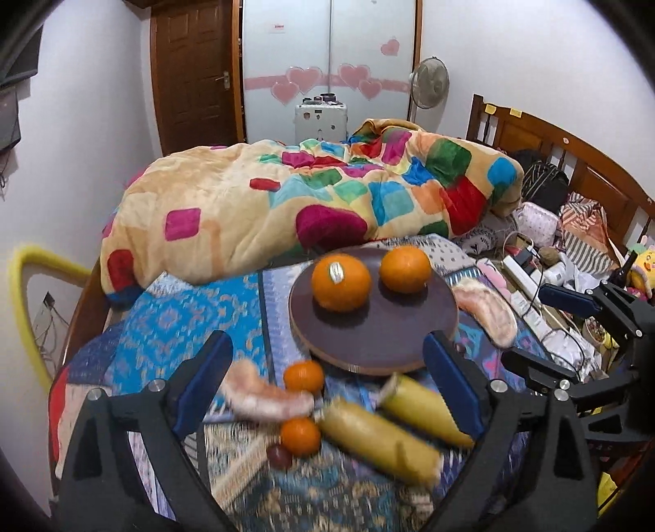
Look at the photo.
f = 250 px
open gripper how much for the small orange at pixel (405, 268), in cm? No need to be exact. approx. 6 cm
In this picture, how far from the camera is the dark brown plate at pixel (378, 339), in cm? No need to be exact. approx. 26 cm
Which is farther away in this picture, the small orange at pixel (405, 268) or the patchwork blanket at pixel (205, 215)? the patchwork blanket
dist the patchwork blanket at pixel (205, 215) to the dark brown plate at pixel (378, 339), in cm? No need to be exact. approx. 46 cm
